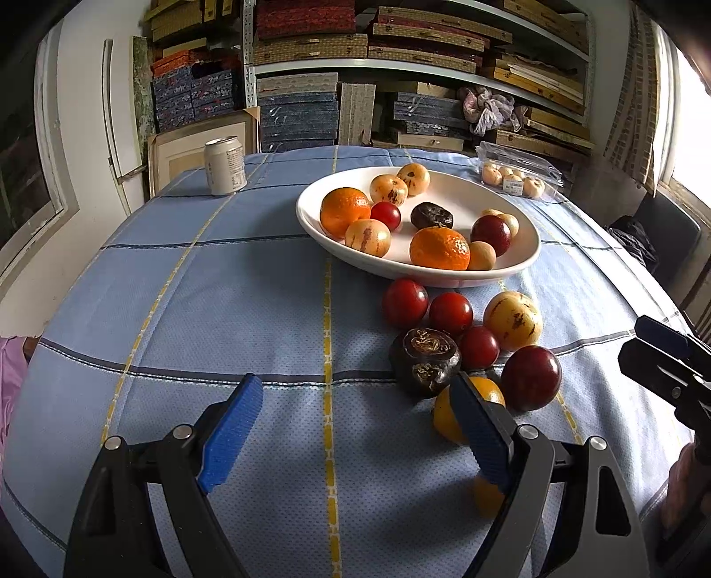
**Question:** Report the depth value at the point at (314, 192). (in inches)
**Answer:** Approximately 11.3in.

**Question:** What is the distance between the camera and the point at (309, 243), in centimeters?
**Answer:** Around 26.5cm.

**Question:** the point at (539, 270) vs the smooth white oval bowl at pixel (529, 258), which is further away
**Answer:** The point at (539, 270), by depth.

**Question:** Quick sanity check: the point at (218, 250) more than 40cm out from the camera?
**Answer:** no

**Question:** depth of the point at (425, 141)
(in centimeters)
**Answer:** 116.2cm or so.

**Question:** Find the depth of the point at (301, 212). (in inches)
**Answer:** Somewhere near 9.3in.

